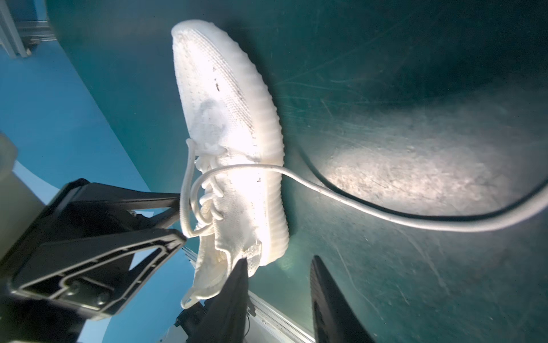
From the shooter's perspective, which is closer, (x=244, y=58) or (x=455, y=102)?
(x=455, y=102)

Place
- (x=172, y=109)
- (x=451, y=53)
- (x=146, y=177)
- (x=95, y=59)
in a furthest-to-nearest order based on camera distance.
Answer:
1. (x=146, y=177)
2. (x=95, y=59)
3. (x=172, y=109)
4. (x=451, y=53)

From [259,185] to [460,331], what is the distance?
0.19 meters

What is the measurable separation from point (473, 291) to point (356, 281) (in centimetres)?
9.0

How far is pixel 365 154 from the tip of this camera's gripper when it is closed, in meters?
0.09

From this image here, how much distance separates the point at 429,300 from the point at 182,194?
0.21m

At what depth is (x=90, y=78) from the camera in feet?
1.55

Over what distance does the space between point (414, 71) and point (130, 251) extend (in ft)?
0.61

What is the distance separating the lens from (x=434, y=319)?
15.7cm

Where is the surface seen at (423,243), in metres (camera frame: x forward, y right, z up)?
(0.132, 0.101, -0.056)

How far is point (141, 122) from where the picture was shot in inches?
15.19

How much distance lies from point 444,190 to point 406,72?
0.220 ft

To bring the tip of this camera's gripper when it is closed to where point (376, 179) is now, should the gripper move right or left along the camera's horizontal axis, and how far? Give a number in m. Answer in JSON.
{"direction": "right", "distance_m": 0.069}

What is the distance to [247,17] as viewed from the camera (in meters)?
0.14

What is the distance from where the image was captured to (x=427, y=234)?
128mm

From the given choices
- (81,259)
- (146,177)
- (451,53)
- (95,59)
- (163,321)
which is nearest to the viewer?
(451,53)

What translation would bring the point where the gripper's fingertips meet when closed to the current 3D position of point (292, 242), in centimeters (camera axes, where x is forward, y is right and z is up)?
(14.0, 2.0, -4.7)

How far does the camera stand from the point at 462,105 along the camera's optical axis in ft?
0.30

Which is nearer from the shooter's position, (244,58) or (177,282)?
(244,58)

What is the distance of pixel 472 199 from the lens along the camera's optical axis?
4.11 inches

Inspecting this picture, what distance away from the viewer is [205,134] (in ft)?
0.57

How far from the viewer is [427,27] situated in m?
0.09

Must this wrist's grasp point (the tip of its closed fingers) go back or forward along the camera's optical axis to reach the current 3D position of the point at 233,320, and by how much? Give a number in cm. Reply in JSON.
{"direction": "back", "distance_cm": 1.9}

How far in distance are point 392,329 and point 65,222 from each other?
29.5 cm

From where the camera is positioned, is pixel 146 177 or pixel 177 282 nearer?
pixel 146 177

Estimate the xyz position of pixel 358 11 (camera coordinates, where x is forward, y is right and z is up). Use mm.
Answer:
(98, 41, 70)

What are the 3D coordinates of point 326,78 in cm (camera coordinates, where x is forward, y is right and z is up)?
(12.3, 3.2, 4.7)
